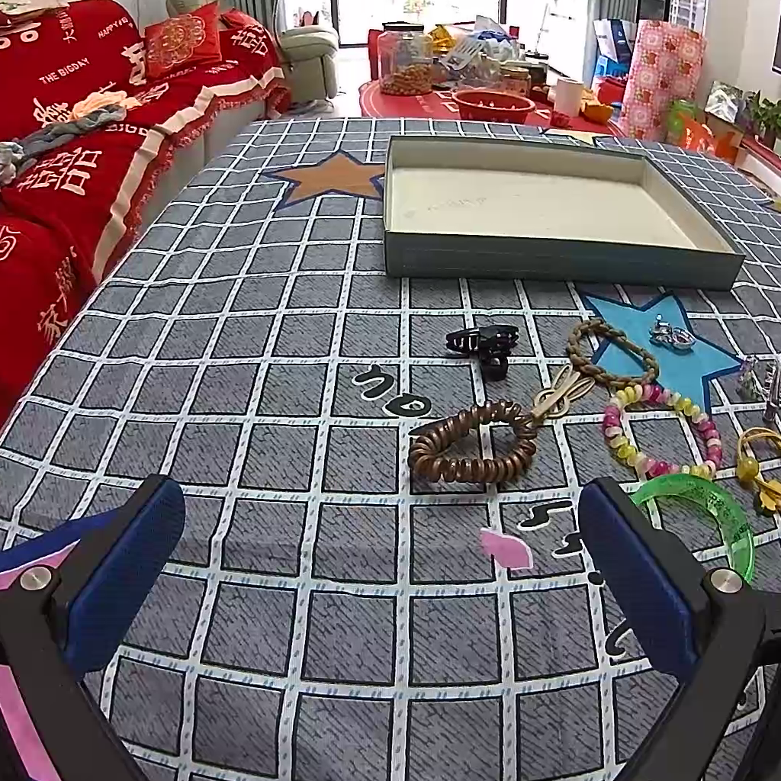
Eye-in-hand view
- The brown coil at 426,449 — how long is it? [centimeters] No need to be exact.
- 6 centimeters
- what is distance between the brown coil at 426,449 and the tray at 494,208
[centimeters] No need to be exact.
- 26 centimeters
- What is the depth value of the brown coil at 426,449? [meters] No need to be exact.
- 0.21 meters
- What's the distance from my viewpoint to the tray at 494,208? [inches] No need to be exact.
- 15 inches
